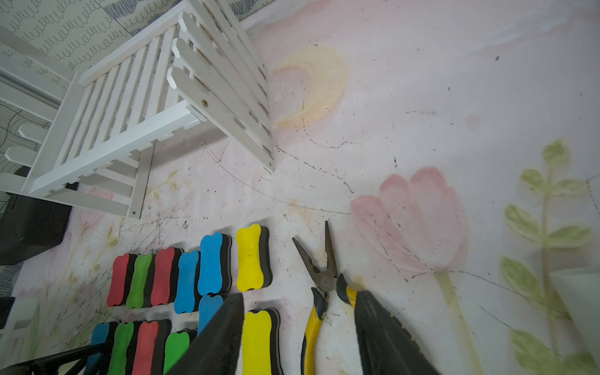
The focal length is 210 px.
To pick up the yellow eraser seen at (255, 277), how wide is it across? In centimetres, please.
3.8 cm.
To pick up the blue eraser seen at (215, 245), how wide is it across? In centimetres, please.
4.0 cm.
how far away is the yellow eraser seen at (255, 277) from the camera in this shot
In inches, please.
9.5 in.
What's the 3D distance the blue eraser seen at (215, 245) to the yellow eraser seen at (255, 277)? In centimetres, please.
7.6 cm.
